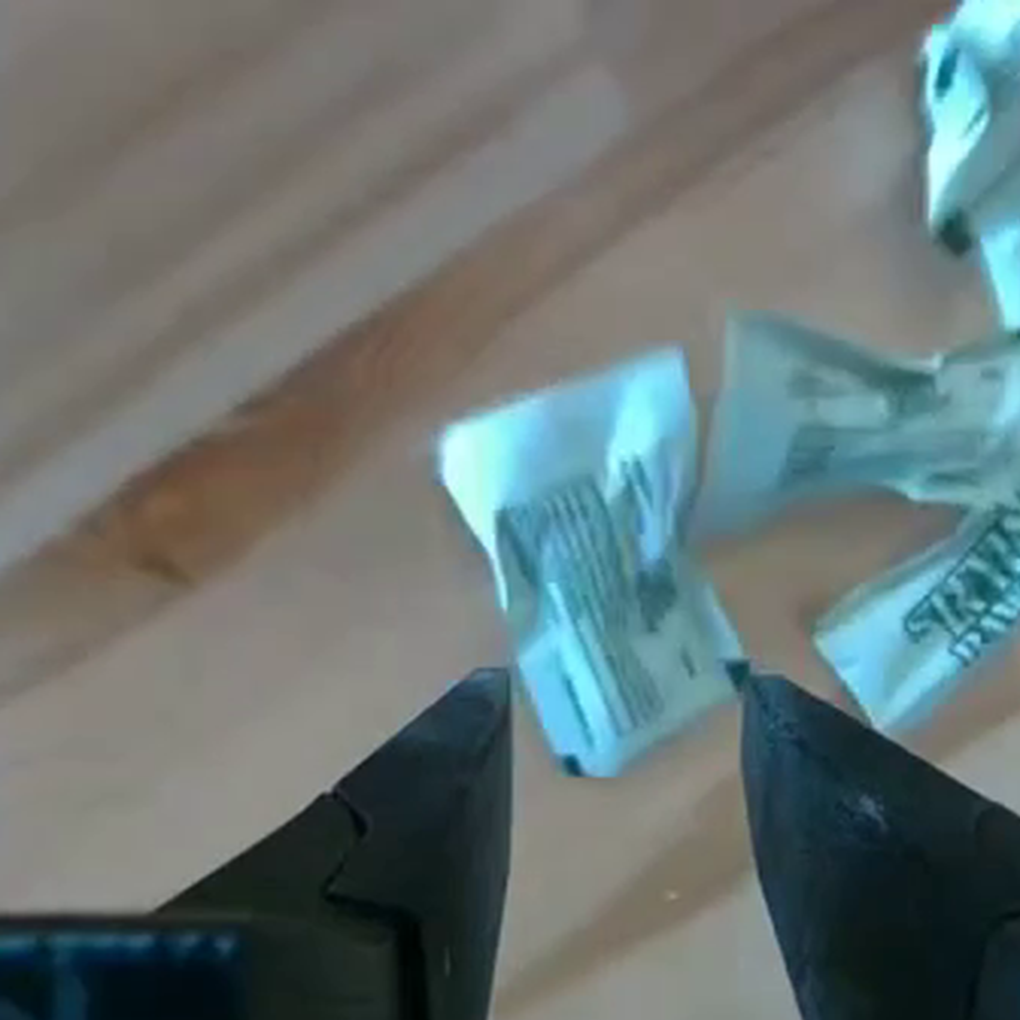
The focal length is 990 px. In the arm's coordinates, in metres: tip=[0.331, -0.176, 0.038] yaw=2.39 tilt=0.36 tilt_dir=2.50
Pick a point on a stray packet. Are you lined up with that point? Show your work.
Stray packet: pixel (566, 465)
Where the gripper would land: (545, 630)
Error right in the image ≈ 0.003 m
Error up in the image ≈ 0.023 m
Image right, in the arm's axes = (cos(yaw), sin(yaw)) = (cos(2.39), sin(2.39)) = (-0.731, 0.683)
Image up, in the arm's axes = (-sin(yaw), cos(yaw)) = (-0.683, -0.731)
Move = error right · image right + error up · image up = 0.003 · (-0.731, 0.683) + 0.023 · (-0.683, -0.731) = (-0.018, -0.015) m
Target = tip + move = (0.331, -0.176) + (-0.018, -0.015) = (0.313, -0.191) m
Distance to move = √((-0.018)² + (-0.015)²) = 0.023 m
Lined up (within 0.02 m)? 0.023 ≥ 0.02, so no
